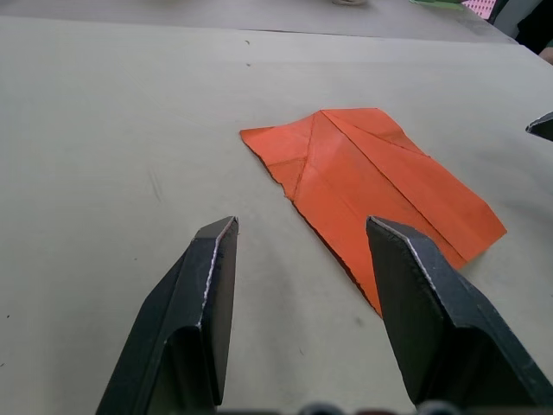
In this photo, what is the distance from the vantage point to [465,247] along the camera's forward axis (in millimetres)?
208

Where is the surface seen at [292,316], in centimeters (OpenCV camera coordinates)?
(0.7, 4.8, 15.2)

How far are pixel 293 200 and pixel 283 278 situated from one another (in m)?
0.053

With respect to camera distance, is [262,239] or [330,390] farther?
[262,239]

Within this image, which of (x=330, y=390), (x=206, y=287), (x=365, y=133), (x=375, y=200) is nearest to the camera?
(x=206, y=287)

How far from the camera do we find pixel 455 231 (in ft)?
0.709

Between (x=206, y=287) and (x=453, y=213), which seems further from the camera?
(x=453, y=213)

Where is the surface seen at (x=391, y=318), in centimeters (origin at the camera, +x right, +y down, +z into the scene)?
(2.8, 2.7, 8.1)

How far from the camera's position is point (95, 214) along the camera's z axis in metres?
0.159

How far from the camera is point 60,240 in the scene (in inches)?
5.74

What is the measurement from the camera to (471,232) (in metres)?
0.220

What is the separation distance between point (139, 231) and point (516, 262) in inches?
8.99

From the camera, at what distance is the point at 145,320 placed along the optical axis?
0.202ft

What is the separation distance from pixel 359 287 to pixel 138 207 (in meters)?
0.117

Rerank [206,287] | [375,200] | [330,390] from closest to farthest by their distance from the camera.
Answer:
[206,287] < [330,390] < [375,200]

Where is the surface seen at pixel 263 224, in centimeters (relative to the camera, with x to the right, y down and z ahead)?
(-0.7, 0.9, 18.3)

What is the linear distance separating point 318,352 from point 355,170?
4.99 inches

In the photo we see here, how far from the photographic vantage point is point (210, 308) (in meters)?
0.062

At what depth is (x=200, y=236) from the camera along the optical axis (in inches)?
3.11

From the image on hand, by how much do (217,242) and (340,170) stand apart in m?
0.164

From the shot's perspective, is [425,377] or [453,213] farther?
[453,213]

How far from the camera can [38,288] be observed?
5.15 inches
